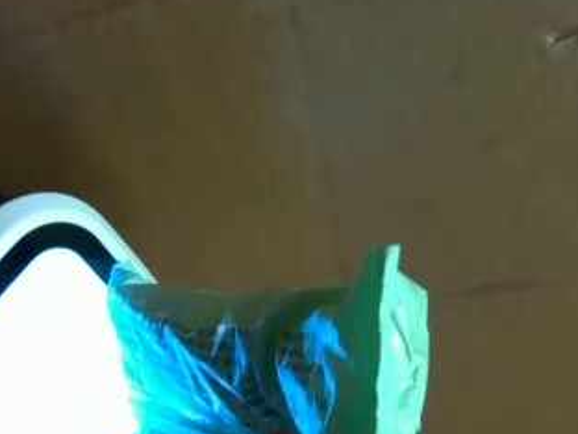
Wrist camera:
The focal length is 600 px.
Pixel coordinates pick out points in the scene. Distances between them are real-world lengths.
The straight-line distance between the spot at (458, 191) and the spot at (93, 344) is 13.3 cm.
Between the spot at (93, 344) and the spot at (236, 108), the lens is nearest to the spot at (93, 344).
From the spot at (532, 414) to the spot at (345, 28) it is 20.4 cm.
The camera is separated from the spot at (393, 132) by 21.0 cm.
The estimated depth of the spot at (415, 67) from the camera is 19.6 cm.
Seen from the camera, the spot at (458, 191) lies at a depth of 21.8 cm.
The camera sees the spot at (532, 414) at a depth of 27.8 cm.
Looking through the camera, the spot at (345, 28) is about 19.4 cm away.
